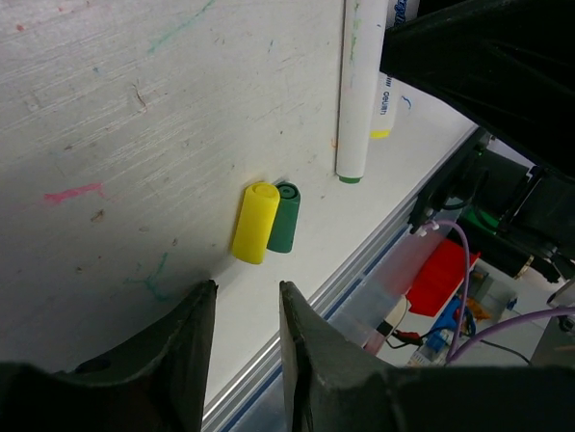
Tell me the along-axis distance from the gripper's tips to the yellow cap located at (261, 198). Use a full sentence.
For the fingertips to be even with the yellow cap located at (261, 198), the arm must advance 14 millimetres.

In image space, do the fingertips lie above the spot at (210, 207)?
No.

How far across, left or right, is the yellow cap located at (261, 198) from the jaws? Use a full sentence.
For the fingers to line up with the yellow cap located at (261, 198), the hand should shift 4 millimetres to the right.

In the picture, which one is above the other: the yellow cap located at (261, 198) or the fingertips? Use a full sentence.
The yellow cap located at (261, 198) appears above the fingertips in the picture.

